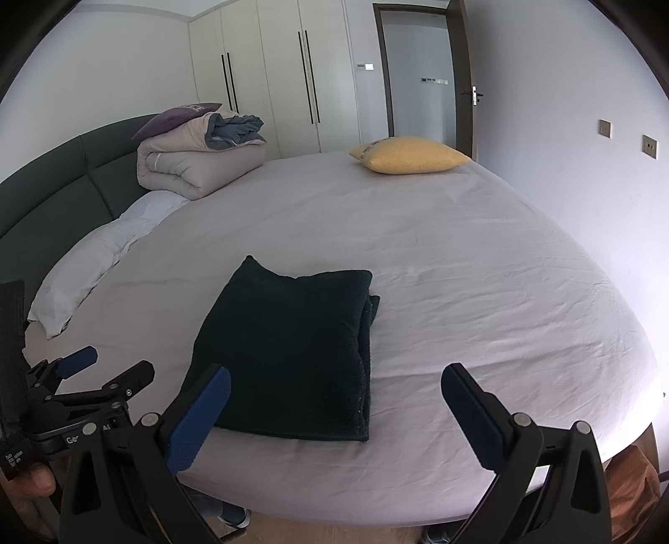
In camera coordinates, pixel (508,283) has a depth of 35 centimetres.
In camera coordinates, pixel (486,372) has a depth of 24 centimetres.
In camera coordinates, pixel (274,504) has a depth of 17 centimetres.
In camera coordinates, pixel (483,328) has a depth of 30 centimetres.
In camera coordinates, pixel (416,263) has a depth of 43 centimetres.
